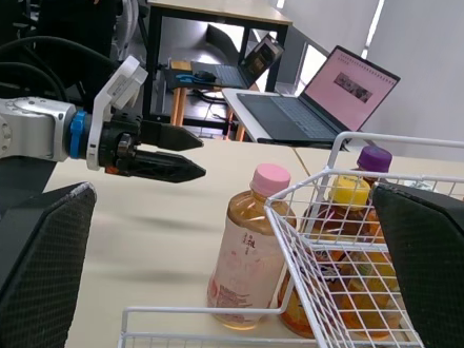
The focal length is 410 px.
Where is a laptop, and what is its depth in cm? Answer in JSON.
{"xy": [348, 87], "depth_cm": 122.0}
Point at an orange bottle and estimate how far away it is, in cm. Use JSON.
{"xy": [250, 261], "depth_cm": 34.2}
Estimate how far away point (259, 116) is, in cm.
119.3
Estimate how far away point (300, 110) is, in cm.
128.8
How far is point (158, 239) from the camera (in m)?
0.468
